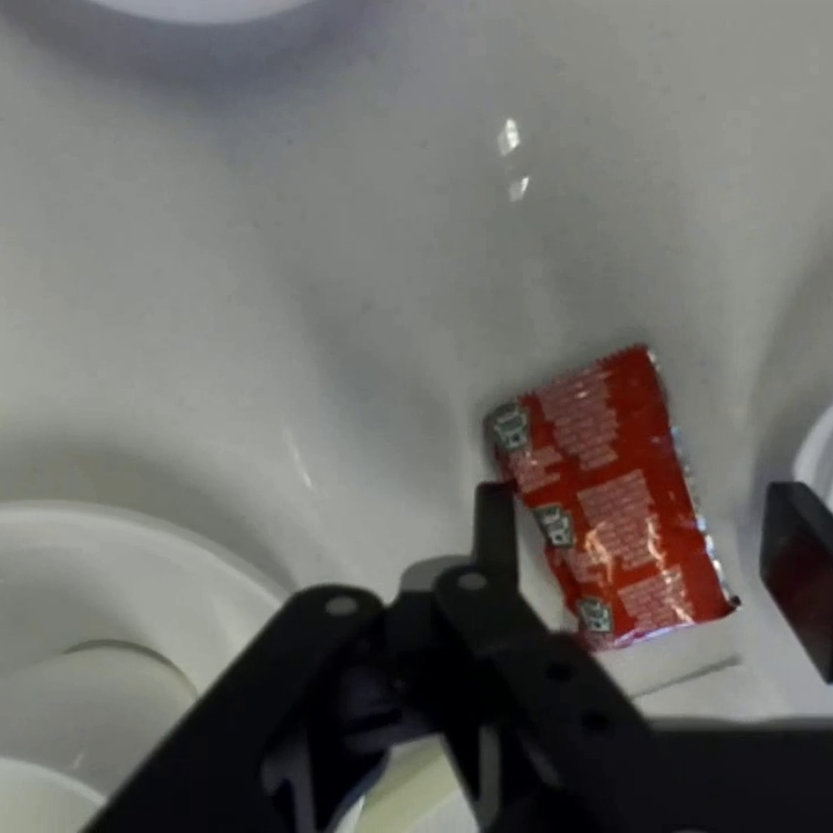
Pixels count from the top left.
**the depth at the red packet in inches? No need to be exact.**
7

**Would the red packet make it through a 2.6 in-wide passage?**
Yes.

